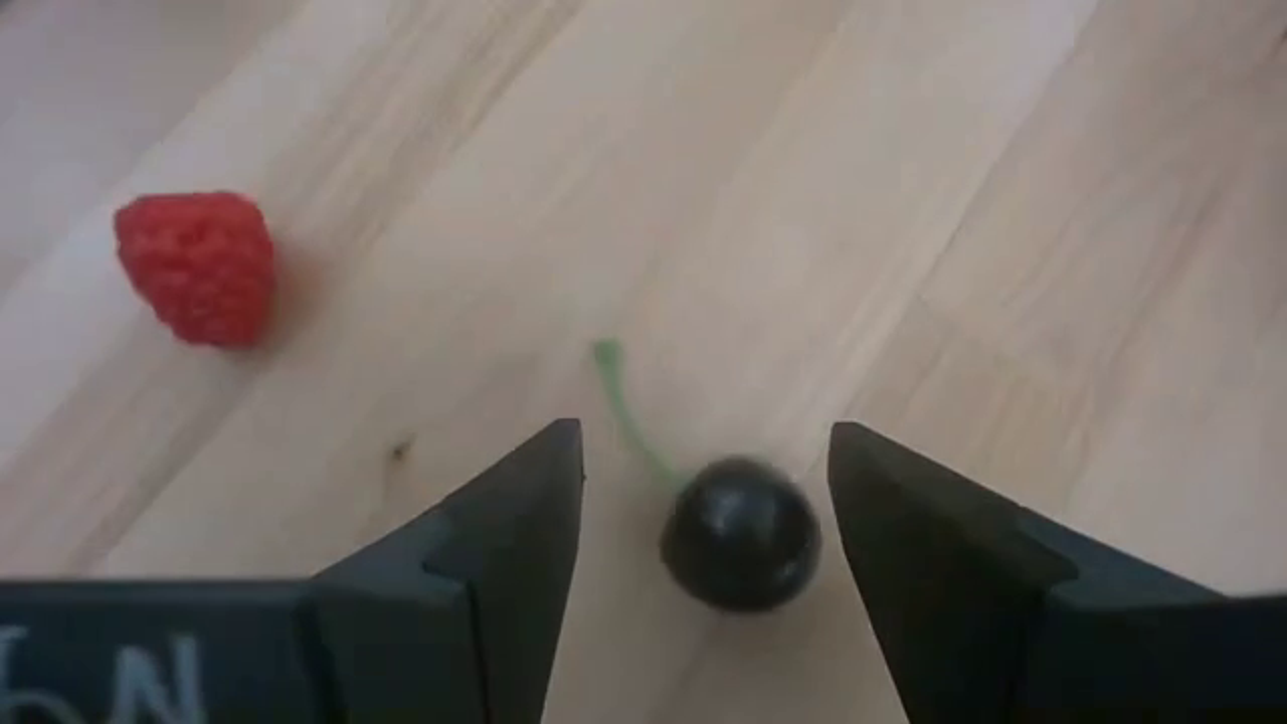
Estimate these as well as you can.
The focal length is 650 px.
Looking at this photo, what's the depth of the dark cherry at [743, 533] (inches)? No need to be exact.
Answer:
4
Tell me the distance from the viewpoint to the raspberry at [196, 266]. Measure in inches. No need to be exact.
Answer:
4
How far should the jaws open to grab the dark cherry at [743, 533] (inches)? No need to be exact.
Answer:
1
